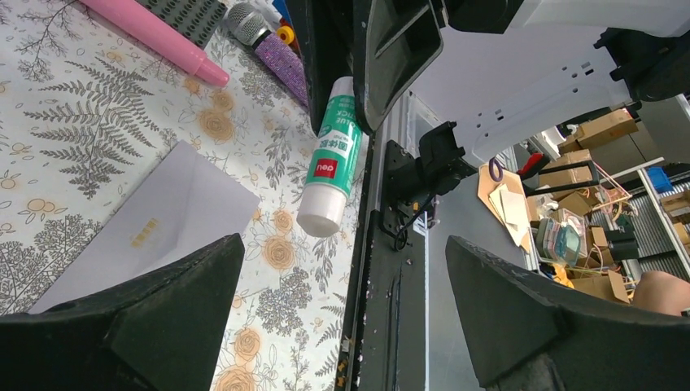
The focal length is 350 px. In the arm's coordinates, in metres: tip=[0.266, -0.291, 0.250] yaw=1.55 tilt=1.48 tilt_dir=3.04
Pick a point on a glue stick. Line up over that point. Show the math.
Glue stick: pixel (332, 155)
Where the gripper would land: (173, 336)
Error right in the picture ≈ -0.020 m (measured in the arm's xy plane; from this camera angle, the point appears right of the landing spot)
Error up in the picture ≈ 0.026 m
Picture right, in the arm's axes = (cos(yaw), sin(yaw)) = (cos(1.55), sin(1.55)) = (0.021, 1.000)
Picture up, in the arm's axes = (-sin(yaw), cos(yaw)) = (-1.000, 0.021)
Move = error right × picture right + error up × picture up = -0.020 × (0.021, 1.000) + 0.026 × (-1.000, 0.021) = (-0.026, -0.019) m
New position = tip + move = (0.266, -0.291) + (-0.026, -0.019) = (0.240, -0.310) m
Length of the move = √((-0.026)² + (-0.019)²) = 0.032 m
Lined up already (within 0.02 m)? 0.032 ≥ 0.02, so no
